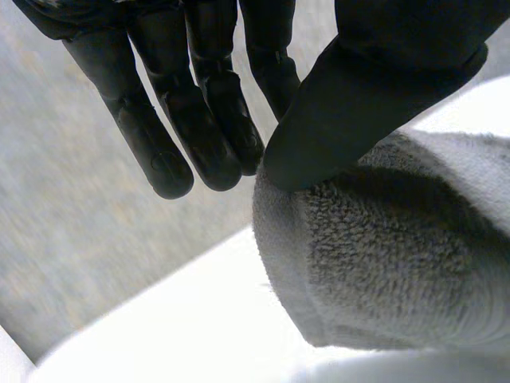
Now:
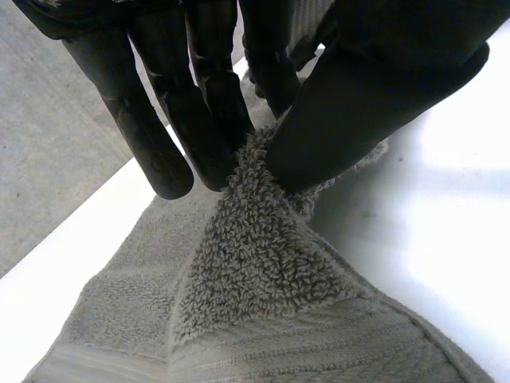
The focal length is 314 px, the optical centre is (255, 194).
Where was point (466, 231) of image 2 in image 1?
out of view
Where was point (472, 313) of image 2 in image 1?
out of view
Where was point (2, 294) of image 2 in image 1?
[149, 314]
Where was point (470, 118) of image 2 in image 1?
out of view
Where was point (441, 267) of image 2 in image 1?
out of view
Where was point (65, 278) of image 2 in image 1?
[240, 335]
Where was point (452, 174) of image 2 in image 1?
out of view
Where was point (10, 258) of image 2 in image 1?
[158, 273]
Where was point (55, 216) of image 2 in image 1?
[208, 240]
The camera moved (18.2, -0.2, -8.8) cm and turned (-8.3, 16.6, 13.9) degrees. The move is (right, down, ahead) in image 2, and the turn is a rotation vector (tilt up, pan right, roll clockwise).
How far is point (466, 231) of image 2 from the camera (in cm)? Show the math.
Match in image 1: out of view, so can't triangulate
Depth by eye ≈ 23.1 cm
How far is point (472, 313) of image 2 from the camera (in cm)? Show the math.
Match in image 1: out of view, so can't triangulate
Depth by eye ≈ 19.4 cm
